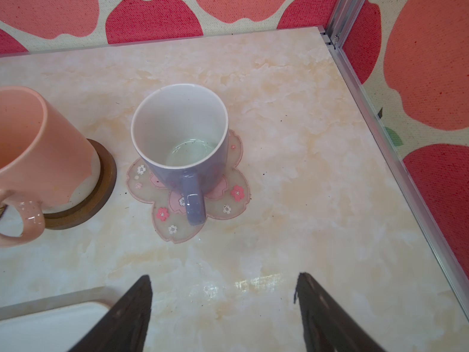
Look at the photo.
Euclidean distance to the pink flower coaster at (228,198) from fingertips:
0.150 m
the dark brown coaster at (61,220) approach-axis distance ahead of gripper:
0.113 m
the dark brown coaster at (61,220) side relative to gripper (left/right):
Left
